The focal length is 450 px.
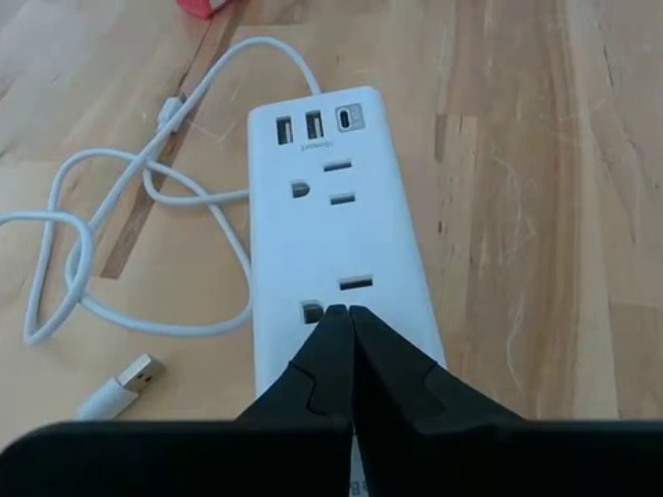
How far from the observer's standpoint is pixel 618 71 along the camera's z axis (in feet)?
0.66

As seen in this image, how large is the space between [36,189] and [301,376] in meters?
0.19

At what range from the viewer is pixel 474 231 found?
162 mm

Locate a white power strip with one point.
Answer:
(332,207)

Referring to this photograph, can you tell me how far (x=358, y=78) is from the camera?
0.717 feet

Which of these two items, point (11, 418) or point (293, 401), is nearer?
point (293, 401)

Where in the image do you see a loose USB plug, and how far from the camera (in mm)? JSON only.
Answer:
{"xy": [122, 390], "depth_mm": 143}

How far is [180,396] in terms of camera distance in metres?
0.14

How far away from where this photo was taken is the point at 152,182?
194mm

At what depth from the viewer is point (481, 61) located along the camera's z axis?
0.702 feet

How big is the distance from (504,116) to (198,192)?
13.4 cm

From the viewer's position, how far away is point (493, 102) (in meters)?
0.20

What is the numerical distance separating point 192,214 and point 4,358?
87 mm

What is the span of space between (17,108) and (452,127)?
0.23 m

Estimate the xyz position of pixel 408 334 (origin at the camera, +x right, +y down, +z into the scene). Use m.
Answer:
(0.017, 0.020, 0.104)

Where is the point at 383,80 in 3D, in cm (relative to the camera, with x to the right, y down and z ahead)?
(2.4, -8.0, 21.6)

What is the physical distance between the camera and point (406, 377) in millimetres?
70

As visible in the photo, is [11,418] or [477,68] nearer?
[11,418]

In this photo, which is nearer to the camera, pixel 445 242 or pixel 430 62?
pixel 445 242
